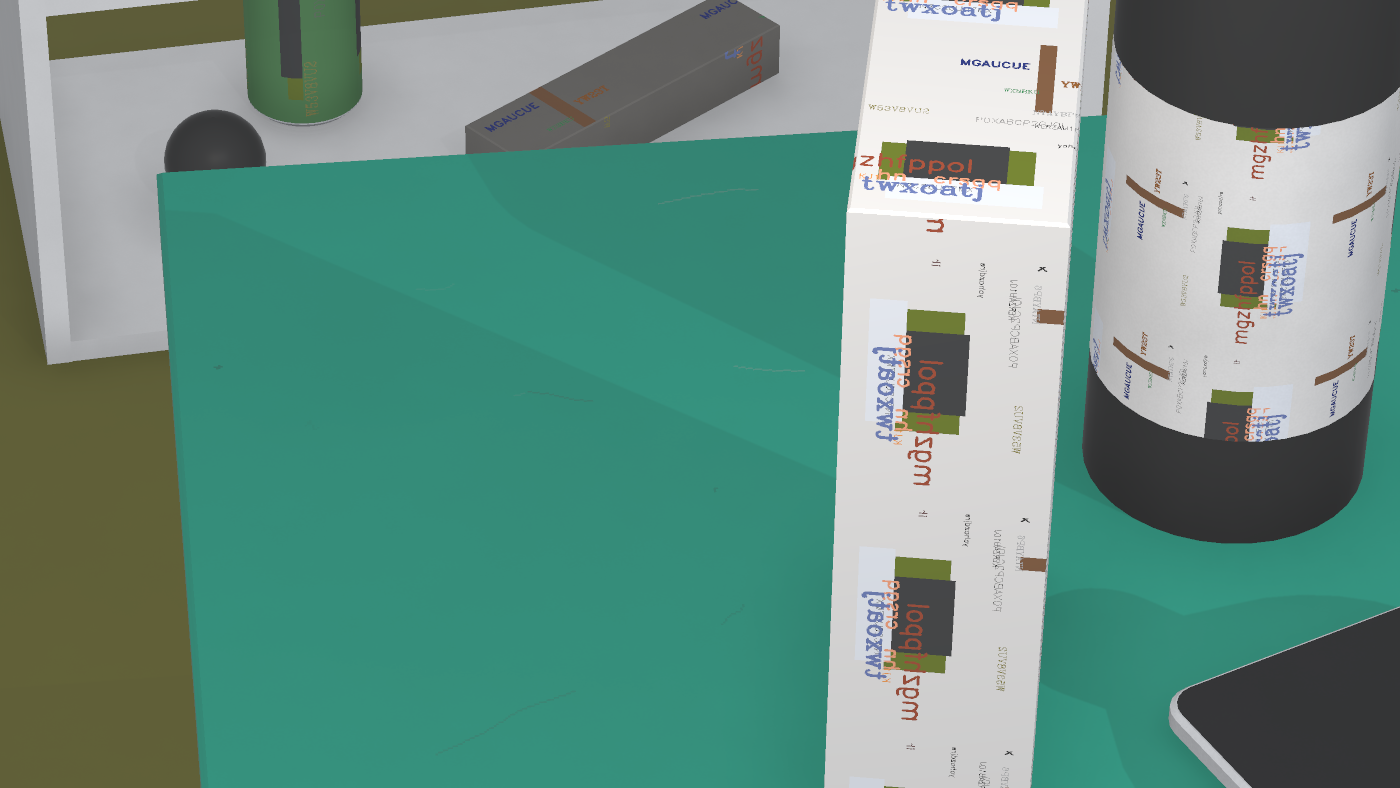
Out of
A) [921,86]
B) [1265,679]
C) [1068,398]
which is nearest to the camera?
[921,86]

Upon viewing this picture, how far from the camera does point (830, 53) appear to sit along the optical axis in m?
3.015

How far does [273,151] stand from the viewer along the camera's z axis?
2.929 meters

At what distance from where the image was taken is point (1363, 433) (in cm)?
158.5

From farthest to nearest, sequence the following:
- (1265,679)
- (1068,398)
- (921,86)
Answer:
1. (1068,398)
2. (1265,679)
3. (921,86)

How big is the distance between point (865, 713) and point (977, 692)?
1.19 inches

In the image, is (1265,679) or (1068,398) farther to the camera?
(1068,398)

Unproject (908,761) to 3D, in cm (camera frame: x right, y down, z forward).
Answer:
(5.4, 9.6, 134.2)

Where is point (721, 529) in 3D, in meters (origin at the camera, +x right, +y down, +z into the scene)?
(0.007, 0.042, 1.580)

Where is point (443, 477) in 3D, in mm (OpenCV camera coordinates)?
(-80, 26, 1598)

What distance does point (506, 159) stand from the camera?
5.685 ft

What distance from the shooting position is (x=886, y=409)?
1.271 meters

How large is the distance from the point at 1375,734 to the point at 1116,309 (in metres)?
0.153

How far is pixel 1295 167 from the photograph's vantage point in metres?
1.492

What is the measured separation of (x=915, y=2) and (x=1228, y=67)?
193mm

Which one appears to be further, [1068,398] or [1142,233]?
[1068,398]

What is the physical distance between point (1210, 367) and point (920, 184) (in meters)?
0.314

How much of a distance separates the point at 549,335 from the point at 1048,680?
22.5 centimetres

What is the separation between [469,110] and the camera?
296.4 centimetres

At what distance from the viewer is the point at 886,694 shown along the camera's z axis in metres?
1.328

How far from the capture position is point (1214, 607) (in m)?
1.554

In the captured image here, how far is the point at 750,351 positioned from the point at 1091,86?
1.205m

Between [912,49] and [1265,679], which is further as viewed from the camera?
[1265,679]
